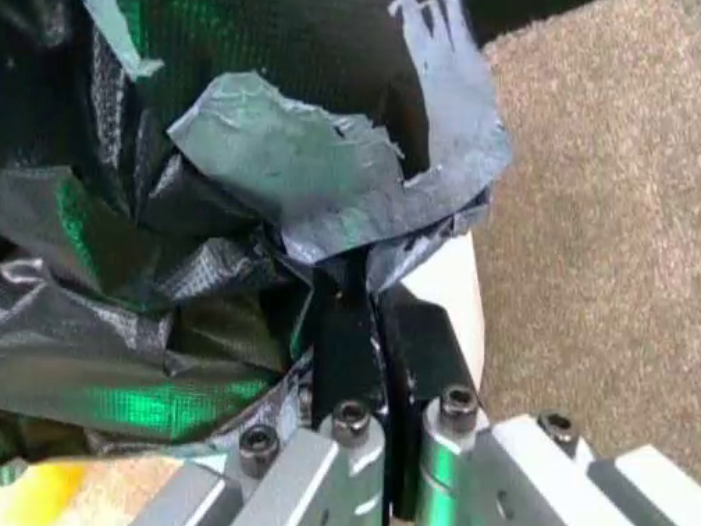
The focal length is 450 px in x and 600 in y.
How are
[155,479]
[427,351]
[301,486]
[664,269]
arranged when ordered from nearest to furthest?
[301,486]
[427,351]
[664,269]
[155,479]

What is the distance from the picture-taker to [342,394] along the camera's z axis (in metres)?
0.098

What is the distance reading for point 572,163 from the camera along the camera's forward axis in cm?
37.2

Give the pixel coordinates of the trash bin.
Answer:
(452, 295)

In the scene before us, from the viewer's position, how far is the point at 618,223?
0.339 metres

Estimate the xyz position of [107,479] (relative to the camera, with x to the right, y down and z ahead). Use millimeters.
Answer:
(-240, 160, 426)

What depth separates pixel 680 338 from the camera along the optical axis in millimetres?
292

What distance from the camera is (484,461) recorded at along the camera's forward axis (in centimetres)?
8.2

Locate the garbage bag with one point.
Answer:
(162, 164)

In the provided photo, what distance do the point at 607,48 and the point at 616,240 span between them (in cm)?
14.8

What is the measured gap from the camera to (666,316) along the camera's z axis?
0.983ft

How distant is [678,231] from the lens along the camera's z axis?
1.049 ft

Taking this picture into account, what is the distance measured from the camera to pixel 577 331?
0.317 metres

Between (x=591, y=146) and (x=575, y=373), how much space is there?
146mm

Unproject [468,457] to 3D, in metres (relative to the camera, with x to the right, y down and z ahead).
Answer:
(0.022, 0.028, 0.086)

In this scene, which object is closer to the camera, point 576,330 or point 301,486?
point 301,486

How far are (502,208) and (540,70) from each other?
11.5 cm

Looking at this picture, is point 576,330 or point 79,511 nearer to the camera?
point 576,330

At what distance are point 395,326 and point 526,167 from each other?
0.311m
